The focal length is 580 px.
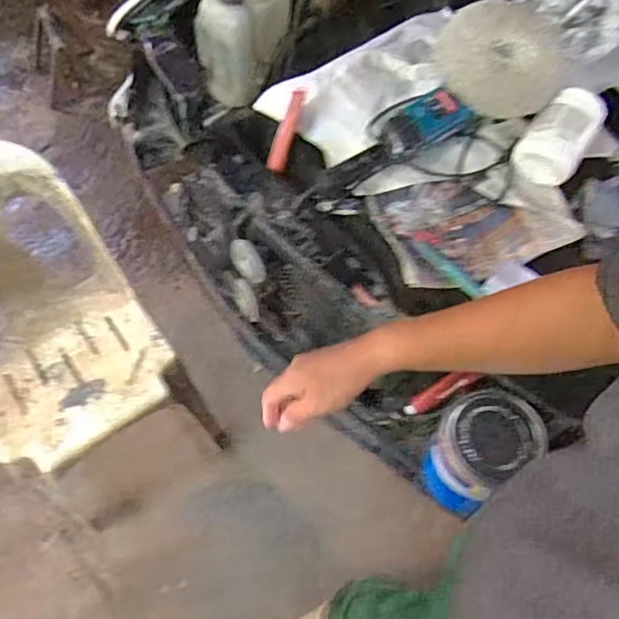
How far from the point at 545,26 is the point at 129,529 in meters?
1.460

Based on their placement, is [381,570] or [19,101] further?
[19,101]

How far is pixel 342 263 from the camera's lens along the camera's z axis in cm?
102.8

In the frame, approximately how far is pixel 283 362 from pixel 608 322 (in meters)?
0.819

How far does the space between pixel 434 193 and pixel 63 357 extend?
2.881 ft

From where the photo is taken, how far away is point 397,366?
23.28 inches

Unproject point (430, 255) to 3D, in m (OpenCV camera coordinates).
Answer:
(0.215, -0.096, 1.030)

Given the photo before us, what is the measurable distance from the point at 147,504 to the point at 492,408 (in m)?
0.981

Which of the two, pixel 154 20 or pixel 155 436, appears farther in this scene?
pixel 155 436

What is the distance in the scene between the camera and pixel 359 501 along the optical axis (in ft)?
5.172

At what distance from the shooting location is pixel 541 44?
1.009 meters

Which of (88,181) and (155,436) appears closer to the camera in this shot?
(155,436)

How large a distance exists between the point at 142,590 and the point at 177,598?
0.101 metres

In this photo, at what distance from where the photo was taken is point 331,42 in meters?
1.561

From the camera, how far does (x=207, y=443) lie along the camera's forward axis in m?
1.613

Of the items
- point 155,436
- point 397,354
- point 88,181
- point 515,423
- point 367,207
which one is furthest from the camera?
point 88,181

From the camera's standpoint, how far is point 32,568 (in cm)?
144.4

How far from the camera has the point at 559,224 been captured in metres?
0.995

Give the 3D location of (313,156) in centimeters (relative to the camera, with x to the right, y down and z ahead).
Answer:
(0.7, -30.1, 114.2)

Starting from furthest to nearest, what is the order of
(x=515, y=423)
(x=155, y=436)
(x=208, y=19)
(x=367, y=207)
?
(x=155, y=436), (x=208, y=19), (x=367, y=207), (x=515, y=423)

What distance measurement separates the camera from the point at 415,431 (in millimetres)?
1148

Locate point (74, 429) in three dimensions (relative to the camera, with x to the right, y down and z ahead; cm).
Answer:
(-48.2, 24.8, 118.6)

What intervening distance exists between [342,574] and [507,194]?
1010 mm
